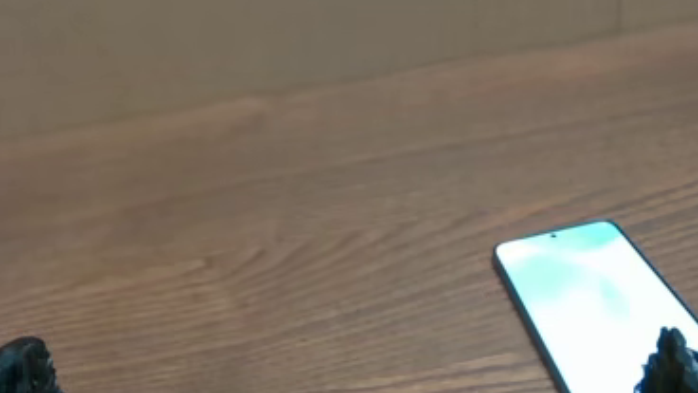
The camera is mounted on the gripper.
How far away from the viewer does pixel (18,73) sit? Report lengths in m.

0.579 meters

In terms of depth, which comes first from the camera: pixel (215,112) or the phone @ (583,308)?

the phone @ (583,308)

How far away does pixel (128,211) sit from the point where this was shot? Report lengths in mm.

478 millimeters

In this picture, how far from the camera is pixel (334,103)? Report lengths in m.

0.578 meters

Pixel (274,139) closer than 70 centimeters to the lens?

yes

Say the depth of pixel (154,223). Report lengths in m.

0.457 meters

